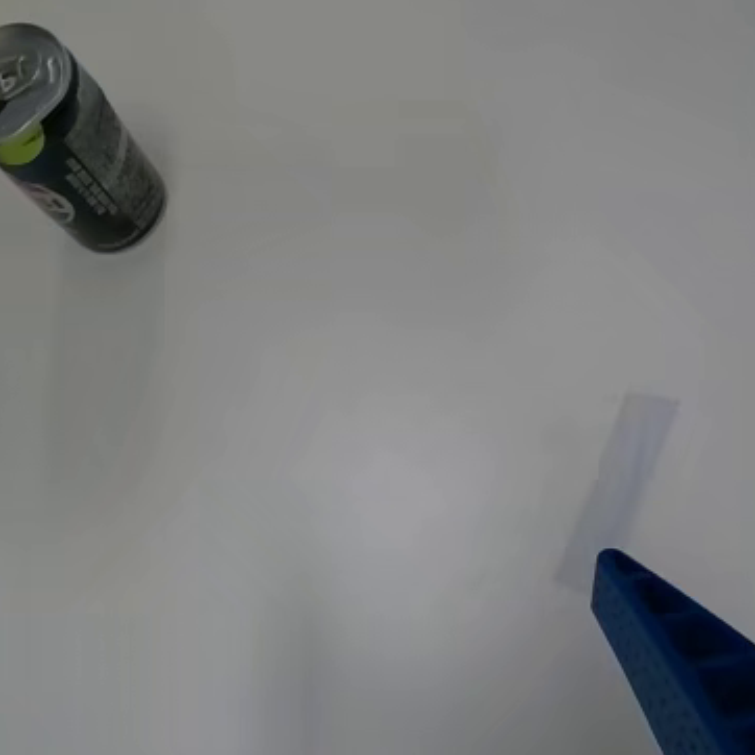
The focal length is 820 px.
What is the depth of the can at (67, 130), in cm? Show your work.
Actual span ≈ 4.9 cm
Edges: (15, 183), (102, 96)
Apparent span = √((102 − 15)² + (183 − 96)²) = 123 px
Distance from the camera = focal length × actual span ÷ apparent span = 820 × 4.9 ÷ 123 = 32.7 cm
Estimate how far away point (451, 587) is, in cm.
32.3
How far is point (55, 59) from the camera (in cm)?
30.7
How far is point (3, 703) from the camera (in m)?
0.35
